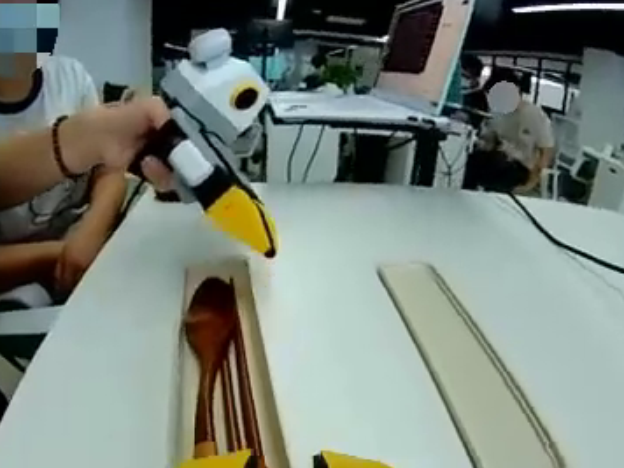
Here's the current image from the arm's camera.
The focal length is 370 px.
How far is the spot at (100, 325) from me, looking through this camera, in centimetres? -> 23.6 cm
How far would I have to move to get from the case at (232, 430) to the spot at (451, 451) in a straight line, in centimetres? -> 11.8 cm
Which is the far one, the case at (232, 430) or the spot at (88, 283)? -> the spot at (88, 283)
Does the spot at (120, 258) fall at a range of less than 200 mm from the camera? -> no
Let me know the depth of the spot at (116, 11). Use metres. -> 3.224 m
